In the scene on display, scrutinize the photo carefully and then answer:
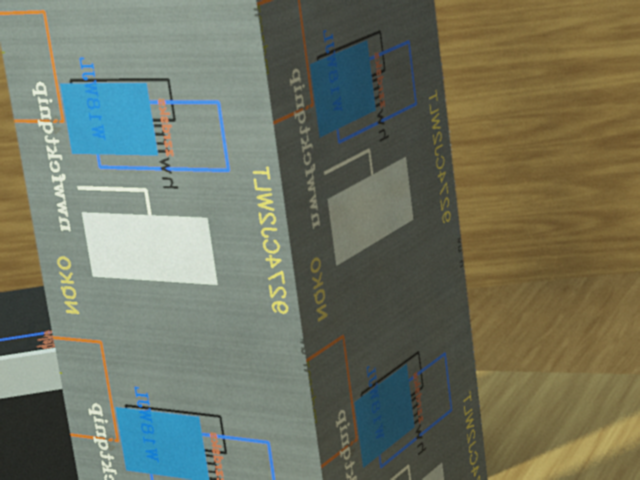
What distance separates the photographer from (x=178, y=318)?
404 mm

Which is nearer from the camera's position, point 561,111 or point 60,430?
point 60,430

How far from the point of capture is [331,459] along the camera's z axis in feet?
1.309

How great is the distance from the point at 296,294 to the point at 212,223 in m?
0.025

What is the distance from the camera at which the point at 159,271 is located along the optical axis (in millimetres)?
403

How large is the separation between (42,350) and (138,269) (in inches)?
4.43

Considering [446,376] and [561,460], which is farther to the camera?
[561,460]

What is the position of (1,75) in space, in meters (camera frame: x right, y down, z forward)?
(-0.580, -0.300, 3.277)

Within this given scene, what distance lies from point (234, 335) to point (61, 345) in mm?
52

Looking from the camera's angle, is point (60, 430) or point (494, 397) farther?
point (494, 397)

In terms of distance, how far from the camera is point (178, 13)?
0.378m

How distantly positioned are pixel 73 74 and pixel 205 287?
0.182 feet

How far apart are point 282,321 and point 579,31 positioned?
111.70 inches

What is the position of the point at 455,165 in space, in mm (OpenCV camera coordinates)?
(245, -135, 3250)

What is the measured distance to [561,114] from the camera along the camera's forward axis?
3.206 meters

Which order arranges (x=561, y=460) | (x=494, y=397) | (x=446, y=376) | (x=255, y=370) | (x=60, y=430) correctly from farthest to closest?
(x=494, y=397) > (x=561, y=460) > (x=60, y=430) > (x=446, y=376) > (x=255, y=370)

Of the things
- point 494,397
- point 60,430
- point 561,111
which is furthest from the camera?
point 561,111

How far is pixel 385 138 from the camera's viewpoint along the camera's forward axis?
0.413 meters

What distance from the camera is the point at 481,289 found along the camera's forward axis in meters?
3.298

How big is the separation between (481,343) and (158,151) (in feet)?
8.706

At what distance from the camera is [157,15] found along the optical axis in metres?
0.381

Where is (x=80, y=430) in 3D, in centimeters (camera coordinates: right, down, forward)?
(-5.7, 4.6, 43.2)

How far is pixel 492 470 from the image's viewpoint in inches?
22.80
